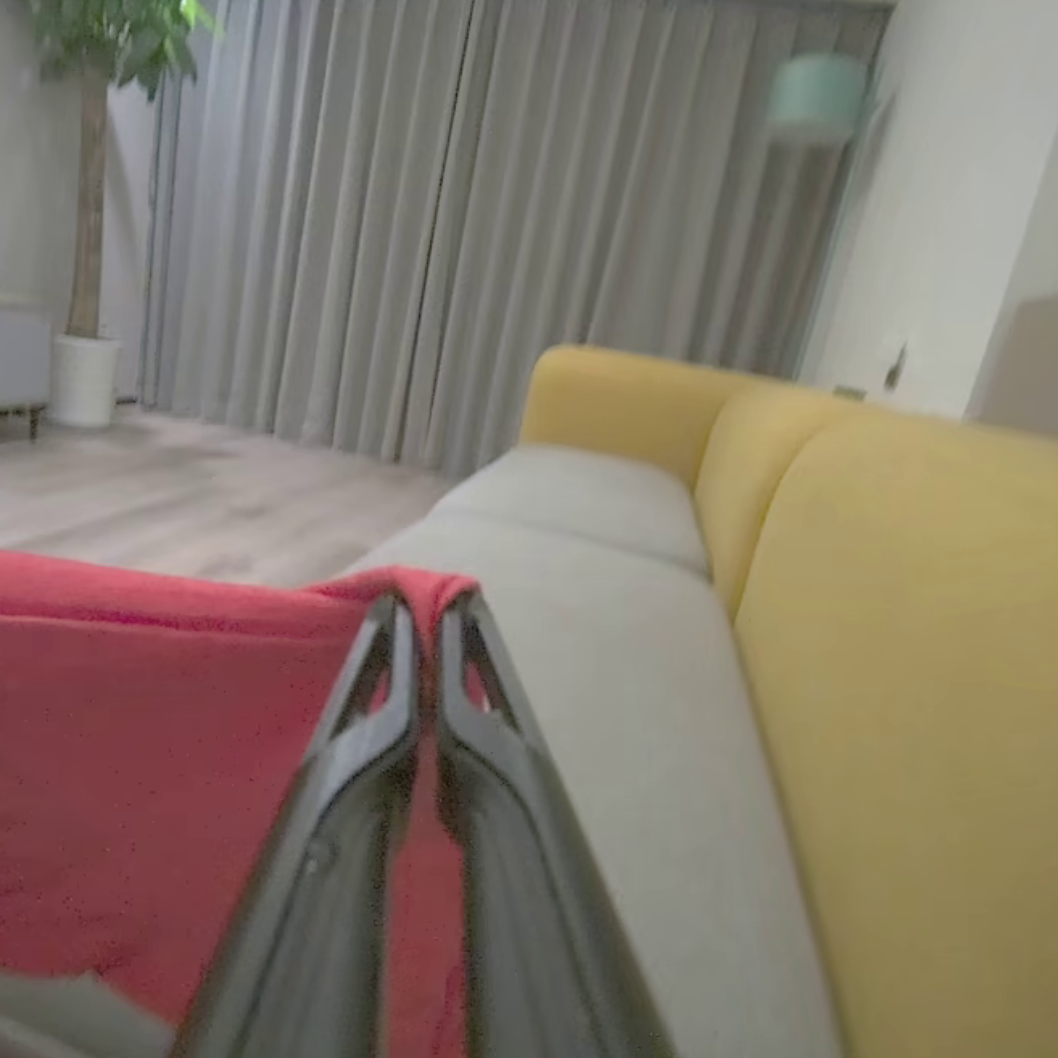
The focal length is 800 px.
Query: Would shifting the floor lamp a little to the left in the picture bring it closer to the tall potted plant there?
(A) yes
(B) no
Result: A
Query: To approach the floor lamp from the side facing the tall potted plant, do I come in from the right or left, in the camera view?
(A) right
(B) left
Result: B
